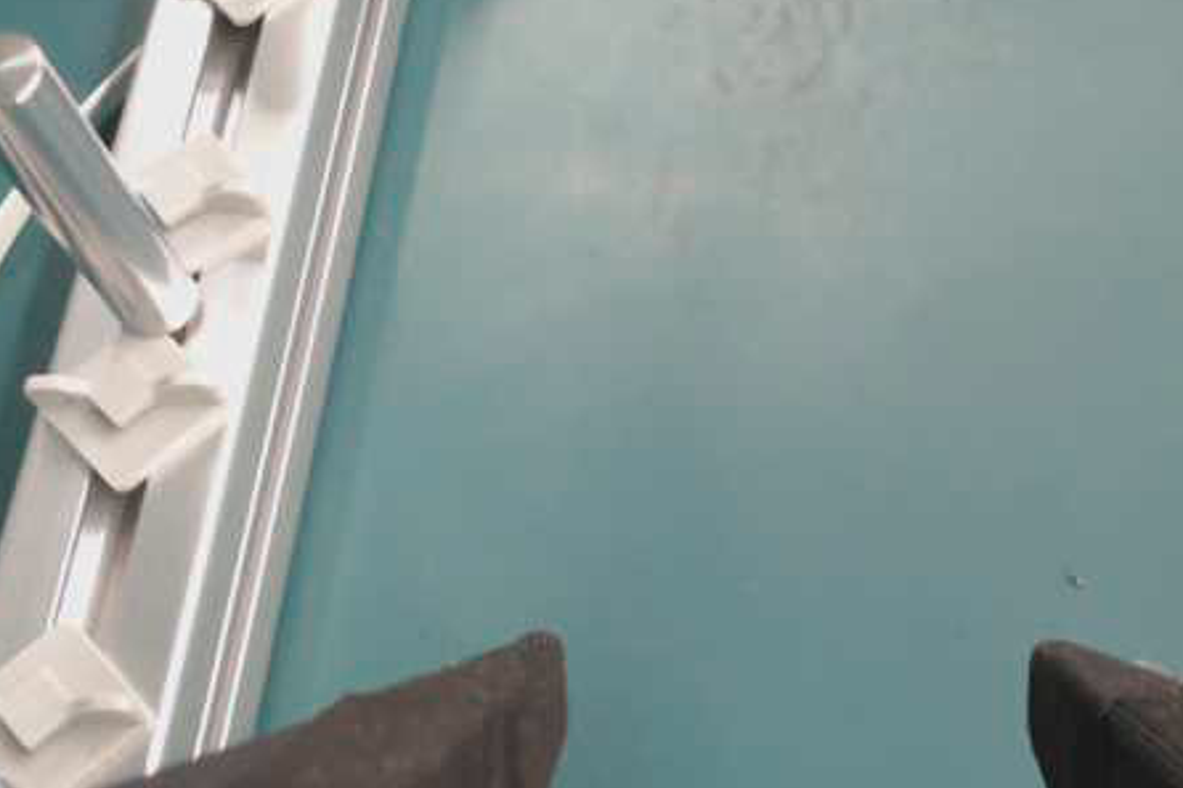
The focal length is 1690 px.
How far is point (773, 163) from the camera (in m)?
0.282
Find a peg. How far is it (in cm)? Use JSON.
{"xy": [62, 171], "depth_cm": 20.2}
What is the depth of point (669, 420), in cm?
26.4
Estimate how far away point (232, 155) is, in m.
0.244
